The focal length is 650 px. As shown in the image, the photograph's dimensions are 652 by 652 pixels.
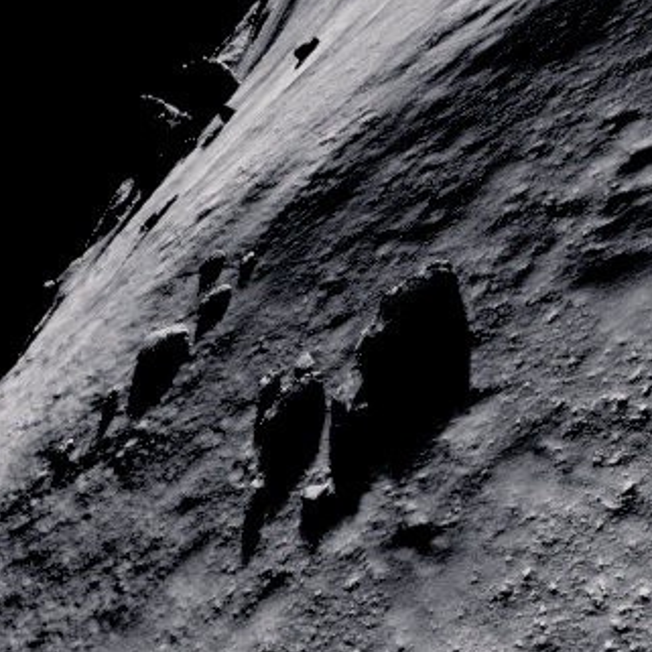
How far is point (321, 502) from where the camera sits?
9182 mm

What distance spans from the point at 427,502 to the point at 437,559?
0.78 metres

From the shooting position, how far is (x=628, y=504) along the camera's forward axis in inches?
231

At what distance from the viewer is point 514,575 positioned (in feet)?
20.9

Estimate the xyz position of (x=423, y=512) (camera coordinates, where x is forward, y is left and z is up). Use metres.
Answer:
(7.78, -1.22, -2.28)

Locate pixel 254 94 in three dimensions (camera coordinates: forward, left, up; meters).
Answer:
(57.03, 5.54, 19.56)

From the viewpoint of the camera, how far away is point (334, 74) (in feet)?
75.5

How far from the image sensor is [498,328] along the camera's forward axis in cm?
871

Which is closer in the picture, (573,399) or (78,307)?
(573,399)

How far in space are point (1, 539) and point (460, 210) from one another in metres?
13.7

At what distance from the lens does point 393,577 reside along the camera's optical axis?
7541 mm

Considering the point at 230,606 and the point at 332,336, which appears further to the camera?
the point at 332,336

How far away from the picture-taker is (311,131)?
19870 millimetres

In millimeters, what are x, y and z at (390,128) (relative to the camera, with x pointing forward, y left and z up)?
(15437, -1628, 4669)

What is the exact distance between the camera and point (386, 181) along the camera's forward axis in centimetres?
1392

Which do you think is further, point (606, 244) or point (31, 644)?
point (31, 644)

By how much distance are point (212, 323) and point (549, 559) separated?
11302 mm

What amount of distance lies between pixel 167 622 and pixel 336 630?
3552 mm

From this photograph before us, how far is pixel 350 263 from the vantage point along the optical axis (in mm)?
13008

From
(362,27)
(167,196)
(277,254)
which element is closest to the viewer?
(277,254)

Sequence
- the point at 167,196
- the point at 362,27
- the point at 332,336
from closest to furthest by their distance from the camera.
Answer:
the point at 332,336
the point at 362,27
the point at 167,196

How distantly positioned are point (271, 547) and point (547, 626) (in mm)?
4684

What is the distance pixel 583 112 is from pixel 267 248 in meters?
8.63
